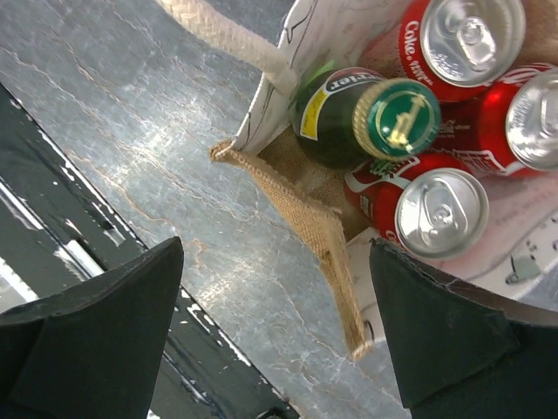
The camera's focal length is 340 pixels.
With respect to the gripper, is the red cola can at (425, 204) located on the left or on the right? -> right
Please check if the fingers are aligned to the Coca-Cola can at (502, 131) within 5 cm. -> no
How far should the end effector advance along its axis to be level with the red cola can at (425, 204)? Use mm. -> 41 mm
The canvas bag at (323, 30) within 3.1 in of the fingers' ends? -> no
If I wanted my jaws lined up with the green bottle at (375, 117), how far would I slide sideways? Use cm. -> right: 3.4 cm
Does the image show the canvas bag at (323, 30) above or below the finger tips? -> above
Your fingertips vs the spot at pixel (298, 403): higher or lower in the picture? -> higher
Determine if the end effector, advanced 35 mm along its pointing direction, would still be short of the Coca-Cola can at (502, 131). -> yes
